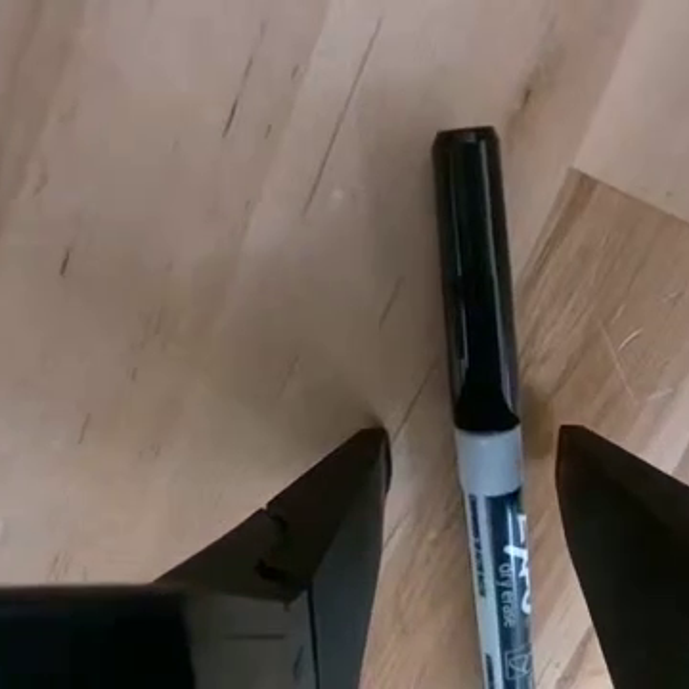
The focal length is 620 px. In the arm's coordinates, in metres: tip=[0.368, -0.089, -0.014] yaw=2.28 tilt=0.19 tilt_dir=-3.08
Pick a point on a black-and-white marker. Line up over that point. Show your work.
Black-and-white marker: at (481, 410)
Going straight down, the gripper lands at: (478, 450)
Gap right in the picture ≈ -0.002 m
Gap up in the picture ≈ 0.012 m
Picture right, in the arm's axes = (cos(yaw), sin(yaw)) = (cos(2.28), sin(2.28)) = (-0.651, 0.759)
Picture up, in the arm's axes = (-sin(yaw), cos(yaw)) = (-0.759, -0.651)
Move = gap right × picture right + gap up × picture up = -0.002 × (-0.651, 0.759) + 0.012 × (-0.759, -0.651) = (-0.008, -0.009) m
New position = tip + move = (0.368, -0.089) + (-0.008, -0.009) = (0.360, -0.098) m
Distance to move = √((-0.008)² + (-0.009)²) = 0.012 m
Lined up before moving (within 0.02 m)? 0.012 < 0.02, so yes
